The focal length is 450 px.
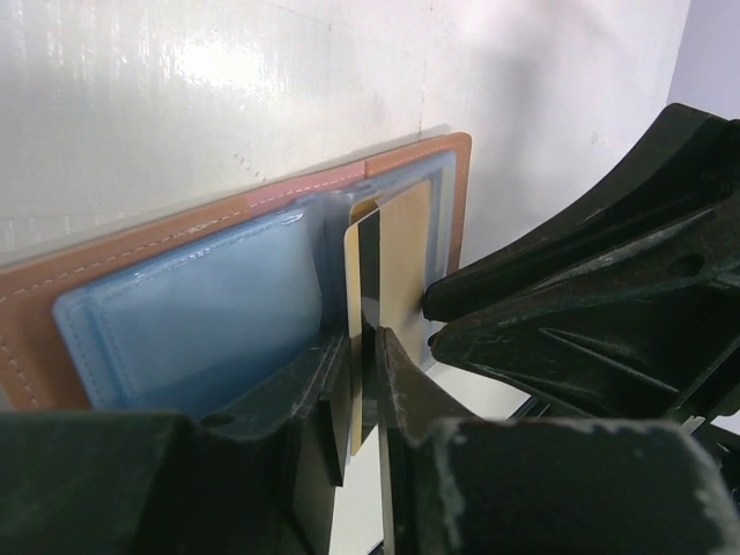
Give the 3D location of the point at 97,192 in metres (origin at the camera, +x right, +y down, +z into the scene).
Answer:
(-0.055, -0.018, 0.088)

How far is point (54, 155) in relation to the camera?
8.1 cm

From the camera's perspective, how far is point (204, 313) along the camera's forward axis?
10.8cm

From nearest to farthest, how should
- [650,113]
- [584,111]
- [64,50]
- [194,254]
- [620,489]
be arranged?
[620,489] → [64,50] → [194,254] → [584,111] → [650,113]

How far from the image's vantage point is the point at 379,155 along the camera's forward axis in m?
0.15

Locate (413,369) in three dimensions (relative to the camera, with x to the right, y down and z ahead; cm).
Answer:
(0.9, 2.0, 10.2)

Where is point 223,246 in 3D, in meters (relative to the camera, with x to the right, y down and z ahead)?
(-0.036, -0.008, 0.109)

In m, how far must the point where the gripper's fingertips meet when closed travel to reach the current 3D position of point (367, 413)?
0.03

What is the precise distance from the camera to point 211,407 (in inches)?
4.54

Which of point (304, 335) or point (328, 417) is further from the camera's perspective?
point (304, 335)

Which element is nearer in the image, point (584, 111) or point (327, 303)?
point (327, 303)

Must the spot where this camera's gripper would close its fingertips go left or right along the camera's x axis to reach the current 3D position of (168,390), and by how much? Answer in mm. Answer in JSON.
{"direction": "left", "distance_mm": 44}

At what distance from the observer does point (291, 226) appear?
0.12 m

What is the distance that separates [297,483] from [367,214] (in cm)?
9.0

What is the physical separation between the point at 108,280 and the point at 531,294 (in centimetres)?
12.3

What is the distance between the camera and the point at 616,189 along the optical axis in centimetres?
16.7

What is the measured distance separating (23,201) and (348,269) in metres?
0.08

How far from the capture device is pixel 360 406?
0.15 meters

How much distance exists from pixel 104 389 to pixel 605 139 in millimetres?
387

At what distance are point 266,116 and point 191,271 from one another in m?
0.04

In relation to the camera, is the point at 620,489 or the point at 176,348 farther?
the point at 176,348

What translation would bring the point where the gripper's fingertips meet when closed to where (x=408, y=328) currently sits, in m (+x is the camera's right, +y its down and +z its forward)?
(0.018, 0.002, 0.029)

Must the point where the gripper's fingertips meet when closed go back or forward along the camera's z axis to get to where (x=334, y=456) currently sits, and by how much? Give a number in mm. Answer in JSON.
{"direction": "back", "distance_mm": 44}

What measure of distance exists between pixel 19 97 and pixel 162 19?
0.03 m

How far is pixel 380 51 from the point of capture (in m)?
0.14

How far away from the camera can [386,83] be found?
0.15 m

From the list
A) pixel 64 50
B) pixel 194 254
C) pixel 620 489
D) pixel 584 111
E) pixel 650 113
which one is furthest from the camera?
pixel 650 113
